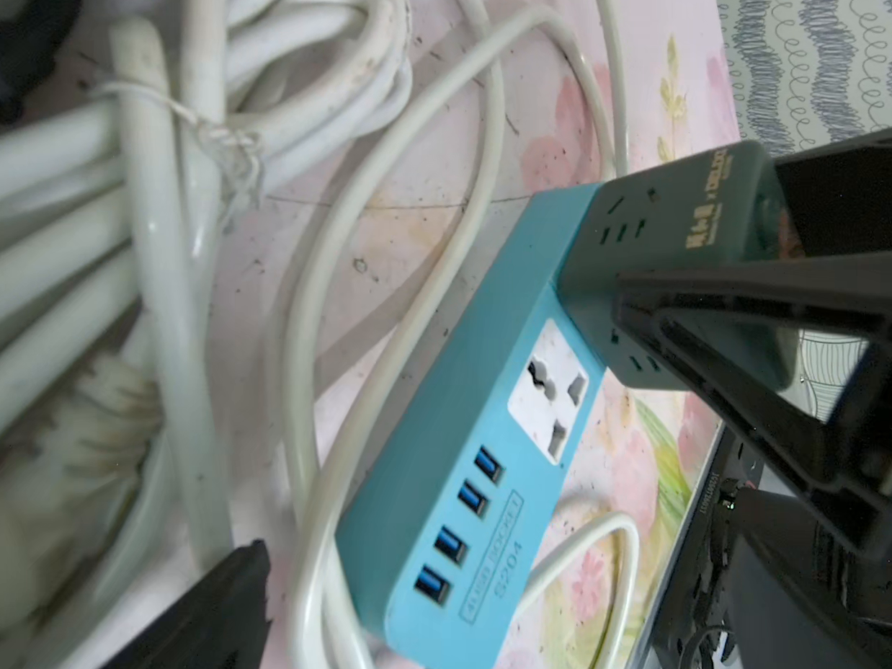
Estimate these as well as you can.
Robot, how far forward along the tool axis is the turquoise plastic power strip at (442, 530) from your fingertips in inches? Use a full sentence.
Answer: Along the gripper's pointing direction, the turquoise plastic power strip at (442, 530) lies ahead of the fingertips by 0.9 inches.
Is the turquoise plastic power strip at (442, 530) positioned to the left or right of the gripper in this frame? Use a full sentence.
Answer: Horizontally, the turquoise plastic power strip at (442, 530) is offset from the gripper to the left.
